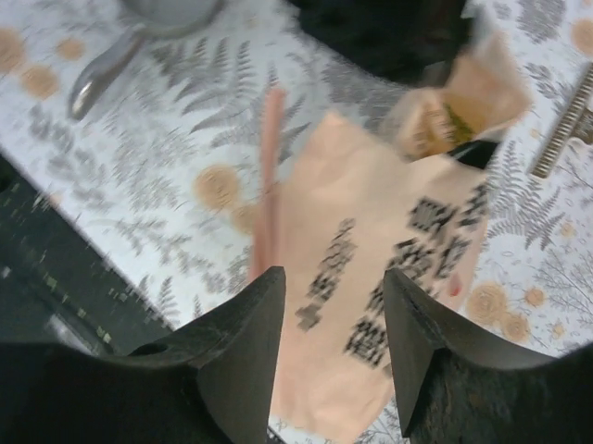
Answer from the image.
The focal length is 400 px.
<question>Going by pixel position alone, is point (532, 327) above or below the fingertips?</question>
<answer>below</answer>
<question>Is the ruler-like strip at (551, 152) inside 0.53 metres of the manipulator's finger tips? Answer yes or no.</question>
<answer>yes</answer>
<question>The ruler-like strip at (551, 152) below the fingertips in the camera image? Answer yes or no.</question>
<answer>no</answer>
